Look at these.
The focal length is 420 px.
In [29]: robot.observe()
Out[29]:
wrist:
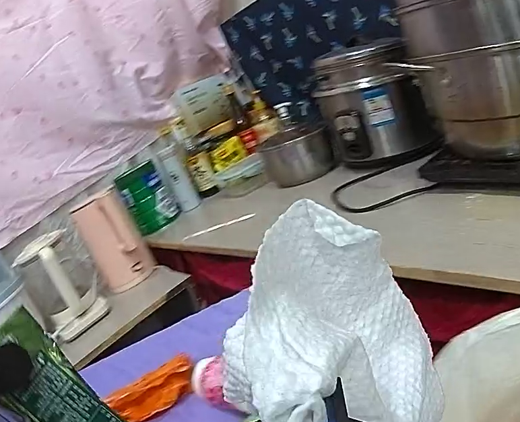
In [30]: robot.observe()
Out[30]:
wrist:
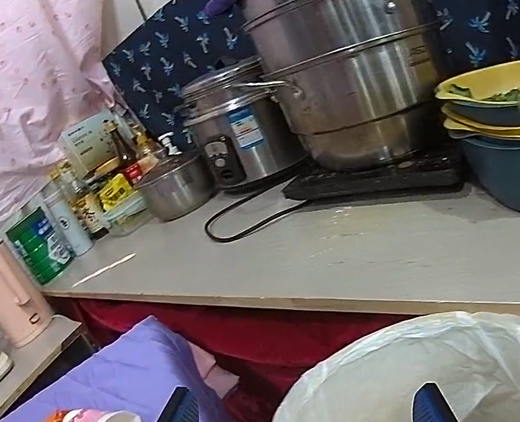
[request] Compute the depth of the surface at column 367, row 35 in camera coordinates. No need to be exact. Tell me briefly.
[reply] 49 cm, roughly.
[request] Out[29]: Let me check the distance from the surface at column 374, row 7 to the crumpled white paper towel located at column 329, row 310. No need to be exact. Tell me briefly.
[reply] 101 cm
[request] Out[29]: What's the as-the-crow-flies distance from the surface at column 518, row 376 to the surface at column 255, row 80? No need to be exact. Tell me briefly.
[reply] 128 cm
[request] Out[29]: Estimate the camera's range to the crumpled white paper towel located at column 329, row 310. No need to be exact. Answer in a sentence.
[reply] The camera is 13 cm from the crumpled white paper towel located at column 329, row 310.
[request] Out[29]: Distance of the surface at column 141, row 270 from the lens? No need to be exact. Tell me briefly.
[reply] 101 cm, roughly.
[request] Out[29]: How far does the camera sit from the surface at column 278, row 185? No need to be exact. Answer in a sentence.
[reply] It's roughly 103 cm from the lens.
